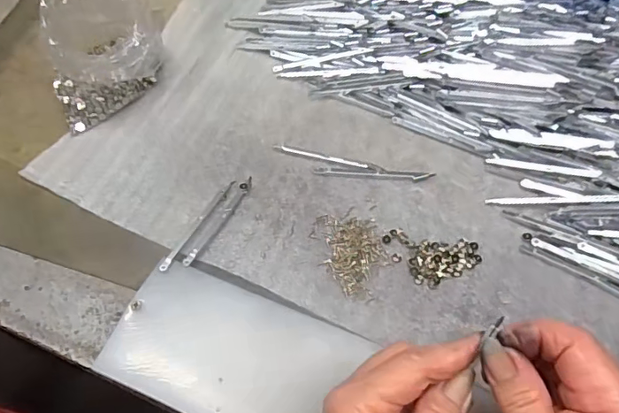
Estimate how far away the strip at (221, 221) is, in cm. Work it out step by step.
Endpoints: (251, 176), (186, 266)
True size: about 8.5 cm
Apparent size = sqrt((251 - 186)^2 + (266 - 176)^2) = 111 px
Focal length: about 500 px
Depth = focal length * true size / apparent size = 500 * 8.5 / 111 = 38.3 cm
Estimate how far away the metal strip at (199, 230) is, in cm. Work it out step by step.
Endpoints: (236, 180), (159, 271)
True size: about 9.1 cm
Apparent size = sqrt((236 - 159)^2 + (271 - 180)^2) = 119 px
Depth = focal length * true size / apparent size = 500 * 9.1 / 119 = 38.2 cm
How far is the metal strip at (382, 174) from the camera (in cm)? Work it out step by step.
Endpoints: (314, 172), (431, 177)
True size: about 9.5 cm
Apparent size = sqrt((431 - 314)^2 + (177 - 172)^2) = 117 px
Depth = focal length * true size / apparent size = 500 * 9.5 / 117 = 40.6 cm
